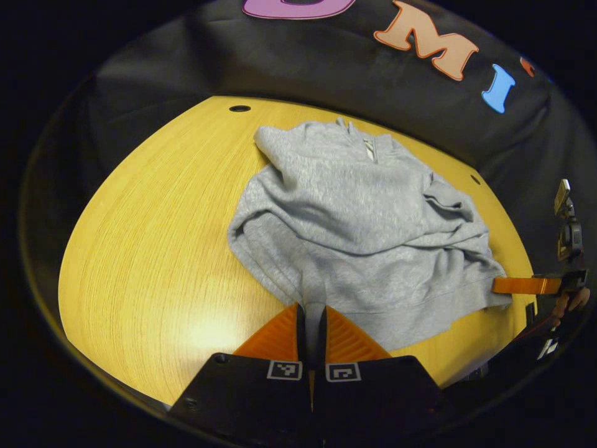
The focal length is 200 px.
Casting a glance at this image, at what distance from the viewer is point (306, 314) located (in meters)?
0.129

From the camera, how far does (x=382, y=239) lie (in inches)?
7.67

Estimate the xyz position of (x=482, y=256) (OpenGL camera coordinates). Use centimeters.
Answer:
(27.3, -5.5, -19.9)

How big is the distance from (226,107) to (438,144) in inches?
24.78

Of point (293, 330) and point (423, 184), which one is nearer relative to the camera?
point (293, 330)

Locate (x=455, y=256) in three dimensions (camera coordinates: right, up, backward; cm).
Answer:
(21.4, -5.0, -20.8)

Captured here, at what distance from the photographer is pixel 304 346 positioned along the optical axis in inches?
3.61

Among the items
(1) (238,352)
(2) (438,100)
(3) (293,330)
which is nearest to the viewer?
(1) (238,352)

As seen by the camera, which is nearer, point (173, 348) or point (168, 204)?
point (173, 348)

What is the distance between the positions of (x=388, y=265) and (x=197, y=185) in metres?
0.248

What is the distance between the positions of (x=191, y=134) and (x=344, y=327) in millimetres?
389

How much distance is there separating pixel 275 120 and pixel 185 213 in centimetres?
30.0

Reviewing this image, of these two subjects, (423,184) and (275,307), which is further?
(423,184)

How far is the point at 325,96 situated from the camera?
43.4 cm

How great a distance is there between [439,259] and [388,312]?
4.70 inches

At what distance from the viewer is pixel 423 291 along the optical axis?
0.176 meters

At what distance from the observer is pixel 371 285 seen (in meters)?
0.170

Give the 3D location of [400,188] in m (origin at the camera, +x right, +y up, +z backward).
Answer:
(0.140, 0.057, -0.245)

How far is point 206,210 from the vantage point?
20.4cm

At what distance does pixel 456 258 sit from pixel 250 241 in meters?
0.261

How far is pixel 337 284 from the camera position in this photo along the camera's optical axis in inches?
6.59

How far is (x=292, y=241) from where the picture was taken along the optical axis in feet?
0.585

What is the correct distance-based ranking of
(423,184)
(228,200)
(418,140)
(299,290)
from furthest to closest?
(418,140) → (423,184) → (228,200) → (299,290)
